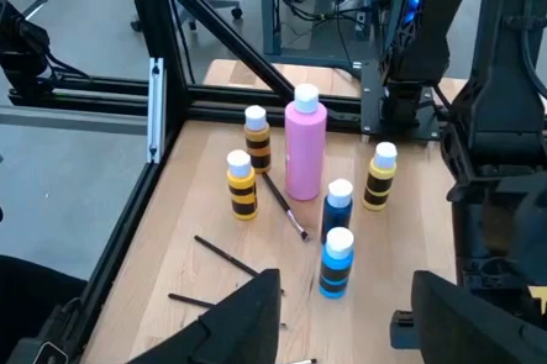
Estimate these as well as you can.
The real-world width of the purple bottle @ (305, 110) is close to 0.047m.
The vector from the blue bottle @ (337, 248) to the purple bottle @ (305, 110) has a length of 0.167m.
